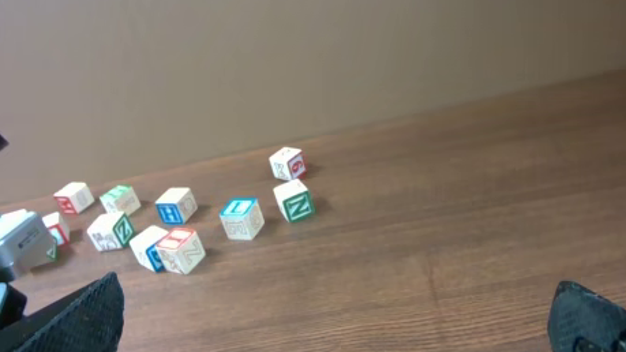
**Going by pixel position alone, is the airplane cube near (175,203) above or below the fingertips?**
Above

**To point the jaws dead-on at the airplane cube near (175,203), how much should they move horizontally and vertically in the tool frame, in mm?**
181 millimetres left, then 196 millimetres down

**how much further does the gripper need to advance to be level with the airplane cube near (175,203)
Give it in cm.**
34 centimetres

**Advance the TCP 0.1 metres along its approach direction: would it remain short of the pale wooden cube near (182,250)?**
Yes

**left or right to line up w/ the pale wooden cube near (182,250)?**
Left

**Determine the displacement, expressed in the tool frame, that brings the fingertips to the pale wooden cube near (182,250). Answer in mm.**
146 millimetres left, then 194 millimetres down, then 259 millimetres forward

